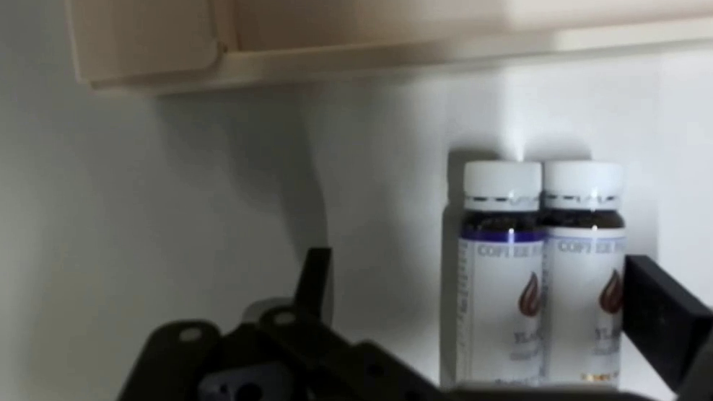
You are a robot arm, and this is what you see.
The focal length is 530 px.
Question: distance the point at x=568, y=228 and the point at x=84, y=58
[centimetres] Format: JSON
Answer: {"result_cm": 13.9}

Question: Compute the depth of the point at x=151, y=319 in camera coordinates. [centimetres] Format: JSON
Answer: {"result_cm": 16.6}

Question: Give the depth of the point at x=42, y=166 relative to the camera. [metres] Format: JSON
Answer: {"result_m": 0.163}

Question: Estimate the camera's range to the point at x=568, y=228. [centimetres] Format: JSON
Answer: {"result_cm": 14.9}

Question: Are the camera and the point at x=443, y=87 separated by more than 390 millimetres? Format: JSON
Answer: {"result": false}

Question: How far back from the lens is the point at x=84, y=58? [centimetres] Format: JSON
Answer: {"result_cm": 14.2}

